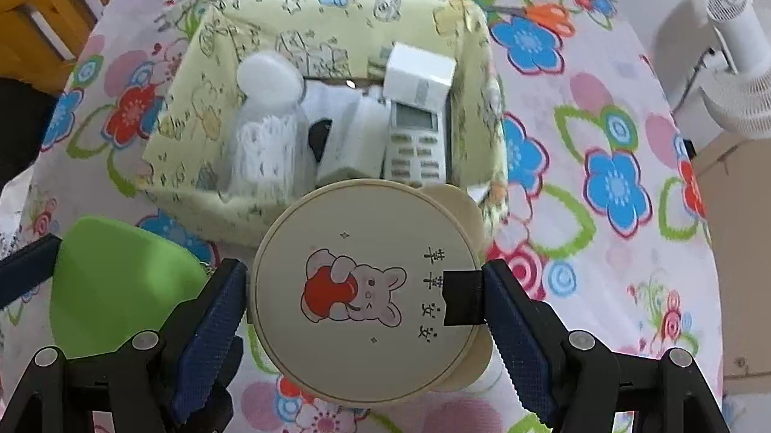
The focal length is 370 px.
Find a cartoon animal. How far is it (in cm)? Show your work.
Pixel: (341, 290)
Edge pixels: (305, 284), (391, 294)
Apparent size = √((391 - 305)² + (294 - 284)²) = 87 px
True size ≈ 2.7 cm
Distance from the camera = focal length · true size / apparent size = 370 · 2.7 / 87 = 11.5 cm
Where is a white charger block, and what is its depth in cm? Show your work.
Pixel: (419, 77)
Edge pixels: (386, 69), (450, 87)
Apparent size = √((450 - 386)² + (87 - 69)²) = 66 px
True size ≈ 4.6 cm
Distance from the camera = focal length · true size / apparent size = 370 · 4.6 / 66 = 25.8 cm
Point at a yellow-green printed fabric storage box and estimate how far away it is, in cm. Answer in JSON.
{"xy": [334, 34], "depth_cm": 25.9}
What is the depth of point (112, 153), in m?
0.299
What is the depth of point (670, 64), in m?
0.661
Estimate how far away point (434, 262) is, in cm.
11.2
